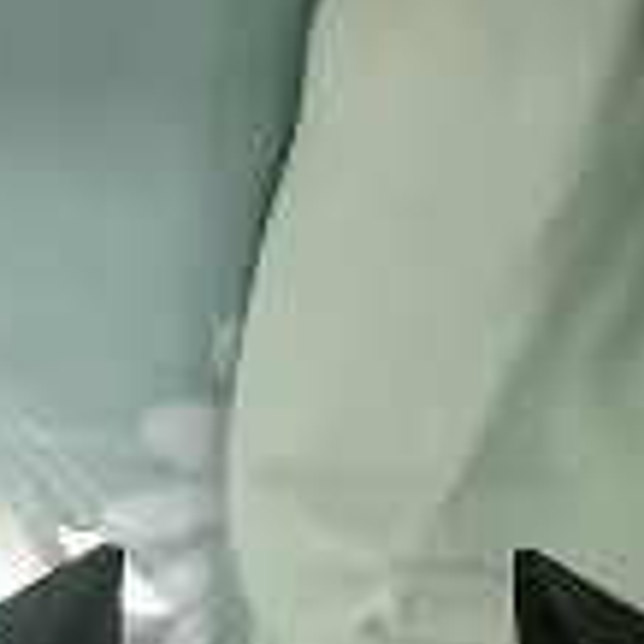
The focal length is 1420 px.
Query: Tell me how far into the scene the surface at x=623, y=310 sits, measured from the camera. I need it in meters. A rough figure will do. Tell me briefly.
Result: The surface at x=623, y=310 is at a depth of 0.34 m.
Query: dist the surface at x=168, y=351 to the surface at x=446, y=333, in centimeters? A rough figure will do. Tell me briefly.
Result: The distance of the surface at x=168, y=351 from the surface at x=446, y=333 is about 7 cm.
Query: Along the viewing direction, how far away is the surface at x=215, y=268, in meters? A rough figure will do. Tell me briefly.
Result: From the lens, the surface at x=215, y=268 is about 0.25 m away.
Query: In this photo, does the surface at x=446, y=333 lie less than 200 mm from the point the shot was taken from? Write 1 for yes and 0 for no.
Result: 0
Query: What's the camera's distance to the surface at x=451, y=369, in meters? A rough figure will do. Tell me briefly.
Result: The distance from the camera to the surface at x=451, y=369 is 0.31 m.
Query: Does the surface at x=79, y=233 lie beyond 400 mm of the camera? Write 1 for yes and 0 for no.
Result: 0
